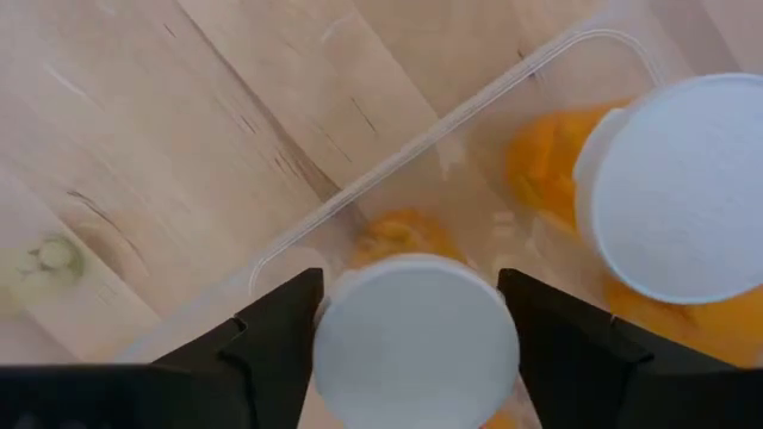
Q: Lining up with the white cap — what's the left/right and up/down move for the gripper? Measure in meters.
A: 0.049m right; 0.037m up.
Q: How far are the pincers' tips from the amber medicine bottle? Measure in meters.
A: 0.026m.
Q: What depth would a depth sensor at the camera report for the white cap? Measure in meters.
A: 0.074m.
